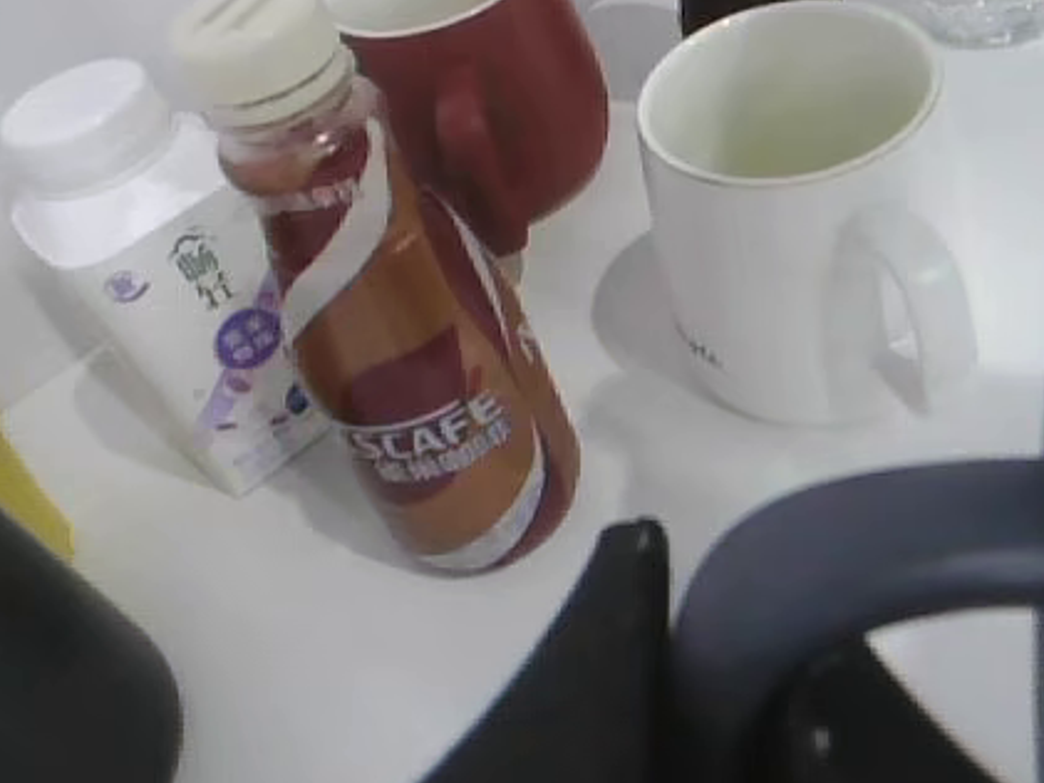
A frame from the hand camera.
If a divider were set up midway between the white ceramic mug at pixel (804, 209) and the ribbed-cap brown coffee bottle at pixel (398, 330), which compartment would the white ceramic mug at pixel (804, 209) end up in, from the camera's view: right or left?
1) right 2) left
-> 1)
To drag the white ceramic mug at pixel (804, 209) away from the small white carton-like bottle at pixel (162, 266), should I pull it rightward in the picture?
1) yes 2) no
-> 1)
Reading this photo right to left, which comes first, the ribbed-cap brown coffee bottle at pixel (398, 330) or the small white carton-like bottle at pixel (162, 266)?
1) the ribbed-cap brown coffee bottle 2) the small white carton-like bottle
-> 1)
